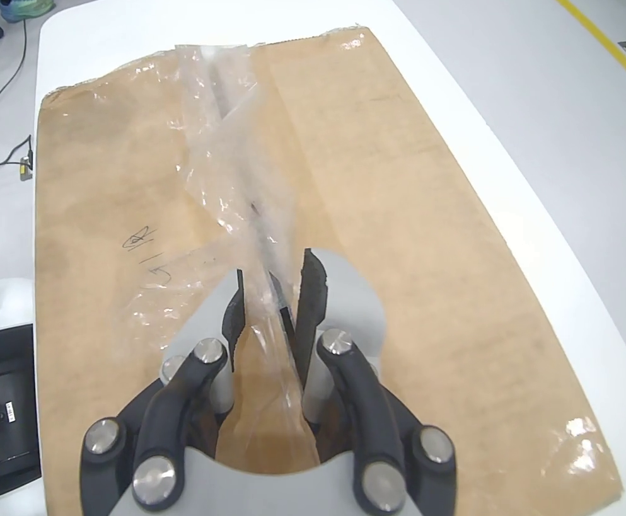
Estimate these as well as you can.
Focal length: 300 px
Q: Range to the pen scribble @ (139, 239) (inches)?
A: The pen scribble @ (139, 239) sits 5.8 inches from the camera.
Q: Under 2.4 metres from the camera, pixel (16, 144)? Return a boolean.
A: True
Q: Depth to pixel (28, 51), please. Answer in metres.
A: The range from the camera to pixel (28, 51) is 1.249 metres.
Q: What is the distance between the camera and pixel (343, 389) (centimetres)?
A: In camera coordinates, pixel (343, 389) has a depth of 7.1 centimetres.
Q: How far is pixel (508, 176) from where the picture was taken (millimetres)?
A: The range from the camera to pixel (508, 176) is 390 millimetres.
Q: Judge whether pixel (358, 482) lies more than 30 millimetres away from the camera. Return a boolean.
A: True
